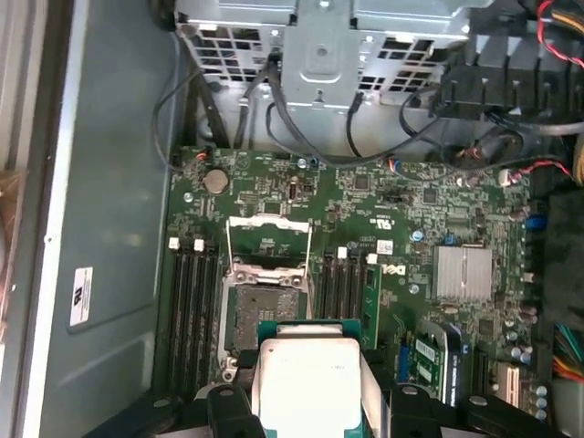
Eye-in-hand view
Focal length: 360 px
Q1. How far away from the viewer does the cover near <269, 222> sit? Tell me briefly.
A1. Roughly 12.0 inches from the viewpoint.

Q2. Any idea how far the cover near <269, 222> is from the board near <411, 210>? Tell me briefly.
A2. Just about 4.7 inches.

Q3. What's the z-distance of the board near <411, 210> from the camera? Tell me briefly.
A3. Maybe 12.0 inches.

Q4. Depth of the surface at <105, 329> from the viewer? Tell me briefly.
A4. Somewhere near 8.8 inches.

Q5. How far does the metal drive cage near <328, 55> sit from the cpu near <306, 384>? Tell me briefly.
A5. The distance is about 7.6 inches.

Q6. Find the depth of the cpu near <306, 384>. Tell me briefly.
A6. 5.9 inches from the camera.

